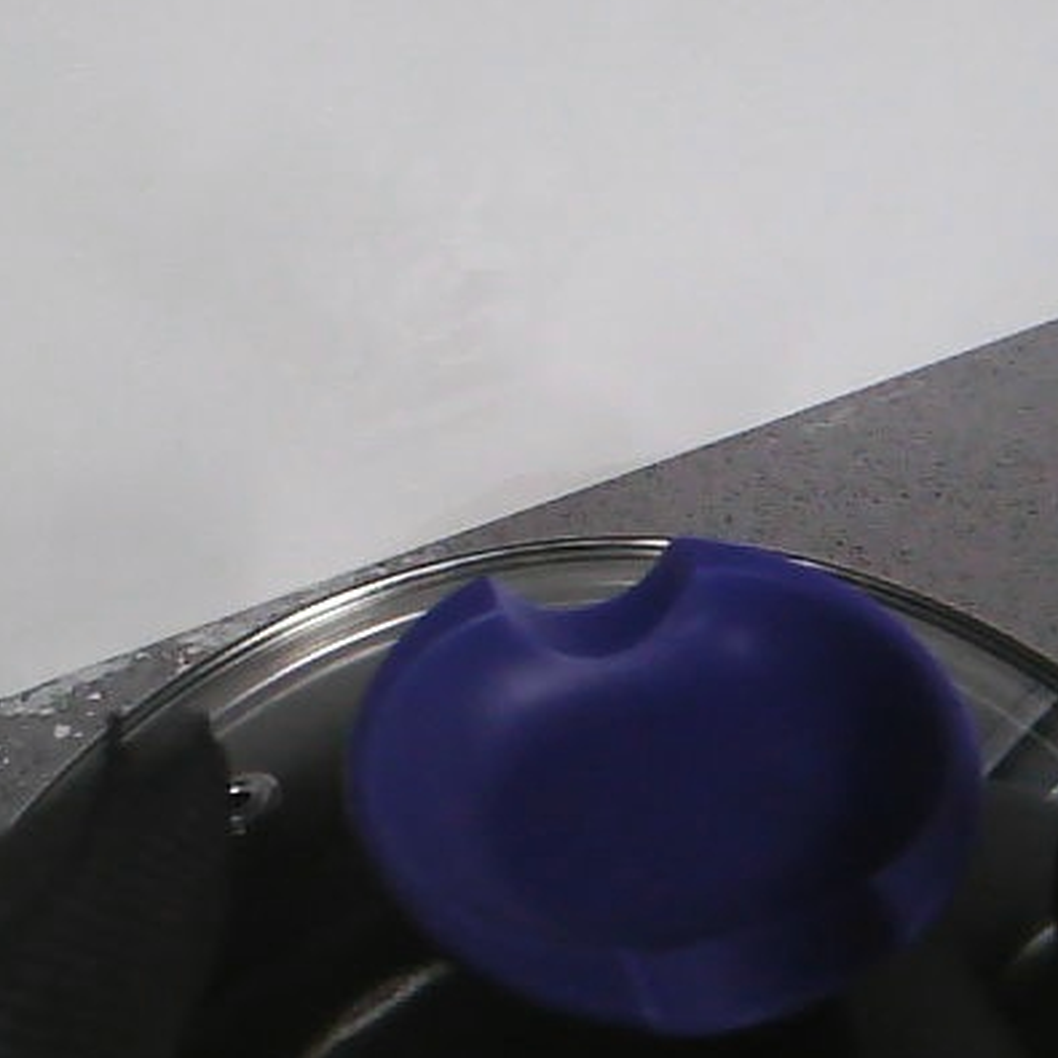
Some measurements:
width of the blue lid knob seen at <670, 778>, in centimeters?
About 5.9 cm
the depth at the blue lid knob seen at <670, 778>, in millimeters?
About 134 mm
